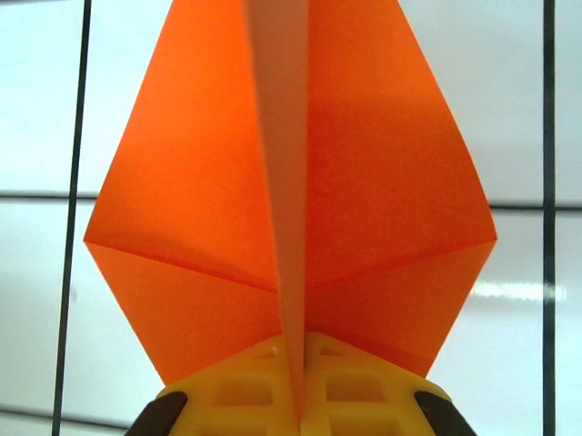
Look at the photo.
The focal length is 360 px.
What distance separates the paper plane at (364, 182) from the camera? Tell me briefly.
In camera coordinates, the paper plane at (364, 182) has a depth of 8.2 centimeters.
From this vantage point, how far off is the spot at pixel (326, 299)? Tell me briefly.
From the lens, the spot at pixel (326, 299) is about 8.1 centimeters away.
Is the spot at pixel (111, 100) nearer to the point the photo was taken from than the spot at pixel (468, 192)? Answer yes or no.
no
